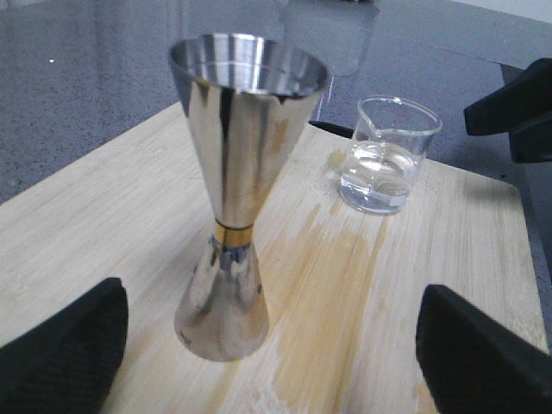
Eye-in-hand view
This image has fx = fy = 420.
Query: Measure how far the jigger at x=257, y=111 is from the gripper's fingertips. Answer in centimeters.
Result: 5.4cm
